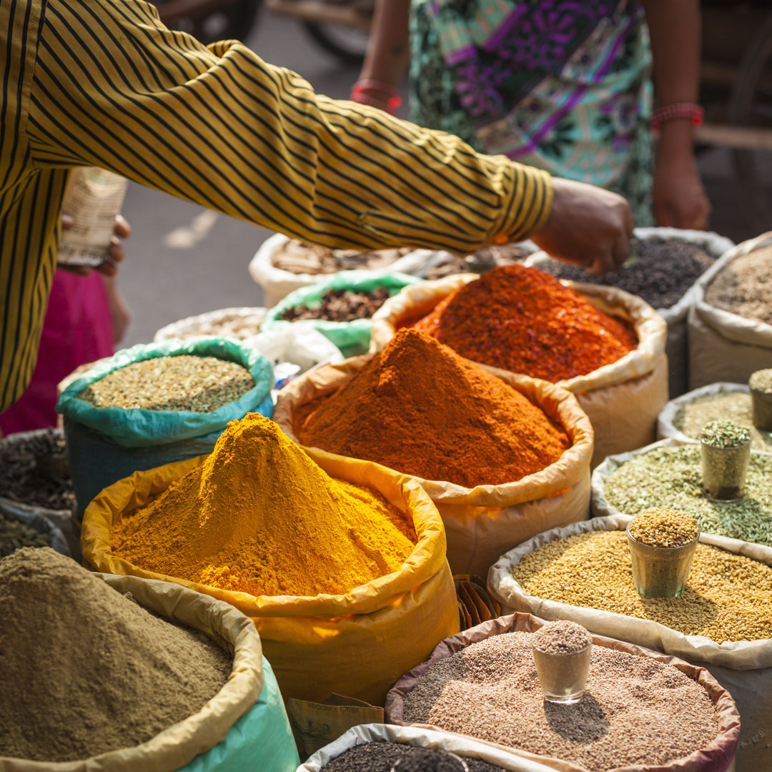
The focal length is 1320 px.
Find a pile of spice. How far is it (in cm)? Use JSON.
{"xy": [266, 522], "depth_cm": 143.4}
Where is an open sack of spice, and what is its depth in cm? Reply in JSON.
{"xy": [292, 555], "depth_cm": 141.8}
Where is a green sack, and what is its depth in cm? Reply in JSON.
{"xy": [339, 329], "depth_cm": 212.9}
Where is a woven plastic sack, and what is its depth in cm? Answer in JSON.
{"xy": [322, 623], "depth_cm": 136.3}
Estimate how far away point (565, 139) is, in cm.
262.4
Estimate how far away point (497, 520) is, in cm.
157.3
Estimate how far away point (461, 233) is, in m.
1.813
